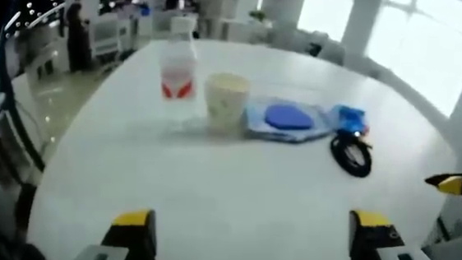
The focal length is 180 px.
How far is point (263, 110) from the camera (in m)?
0.34
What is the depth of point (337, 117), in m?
0.36
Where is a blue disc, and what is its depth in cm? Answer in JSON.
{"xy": [282, 116], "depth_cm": 34.0}
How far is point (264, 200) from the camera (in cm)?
20.9
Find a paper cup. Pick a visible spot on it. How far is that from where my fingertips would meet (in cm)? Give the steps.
Where the fingertips would meet: pixel (246, 208), depth ≈ 12.4 cm
Paper cup: pixel (225, 89), depth ≈ 23.6 cm
Forward = object depth - fingertip depth = 23.6 - 12.4 = 11.2 cm
Right of the fingertips ≈ -3.2 cm
Down from the fingertips ≈ -12.3 cm
Total distance = √(forward² + right² + down²) = √(11.2² + (-3.2)² + (-12.3)²) = 16.9 cm
